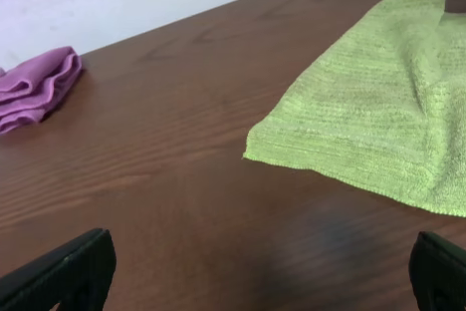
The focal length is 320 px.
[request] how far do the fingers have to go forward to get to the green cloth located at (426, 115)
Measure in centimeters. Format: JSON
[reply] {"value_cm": 20.5}
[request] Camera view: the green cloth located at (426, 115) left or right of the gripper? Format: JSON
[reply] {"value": "right"}
